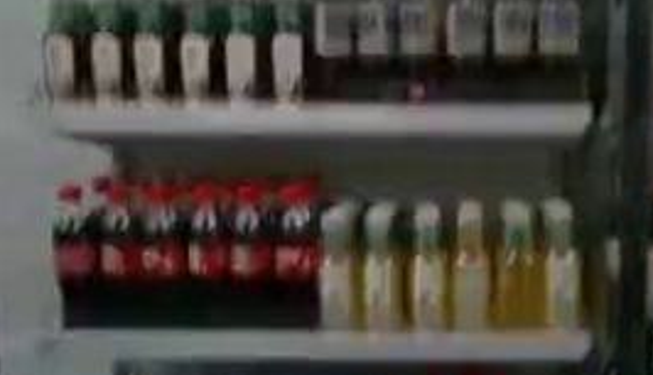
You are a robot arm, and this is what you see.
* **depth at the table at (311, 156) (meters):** not in this picture
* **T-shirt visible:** no
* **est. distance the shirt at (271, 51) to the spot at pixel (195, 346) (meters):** no shirt in this image
